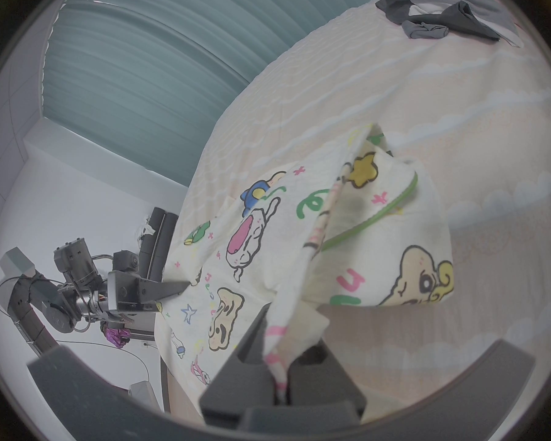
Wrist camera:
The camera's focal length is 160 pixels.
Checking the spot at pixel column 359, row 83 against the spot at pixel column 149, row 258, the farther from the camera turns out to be the spot at pixel column 149, row 258.
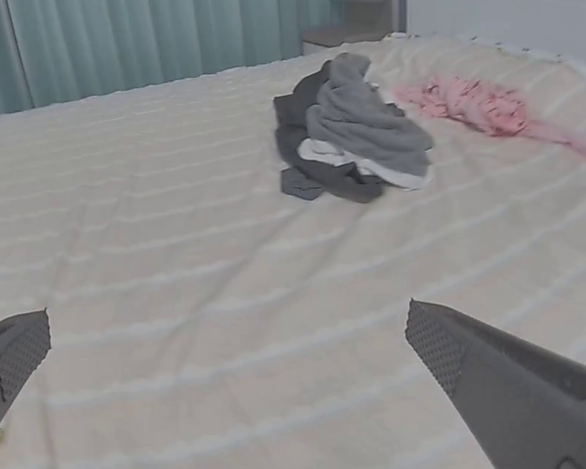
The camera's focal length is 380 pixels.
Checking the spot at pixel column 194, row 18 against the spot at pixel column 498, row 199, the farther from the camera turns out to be the spot at pixel column 194, row 18.
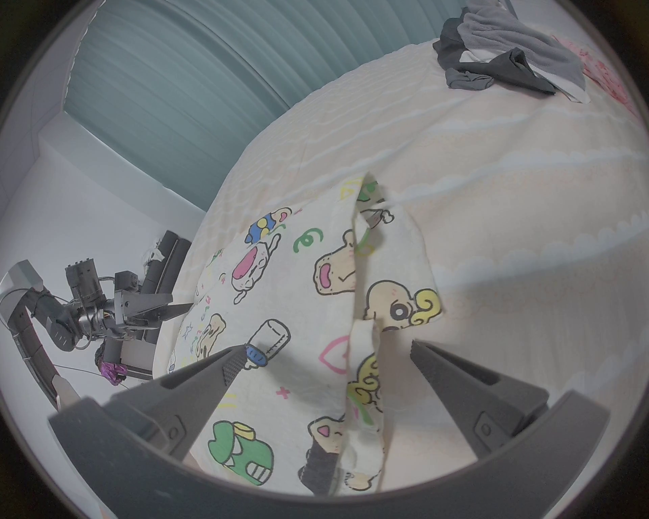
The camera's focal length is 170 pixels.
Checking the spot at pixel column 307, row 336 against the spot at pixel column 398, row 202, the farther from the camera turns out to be the spot at pixel column 398, row 202.
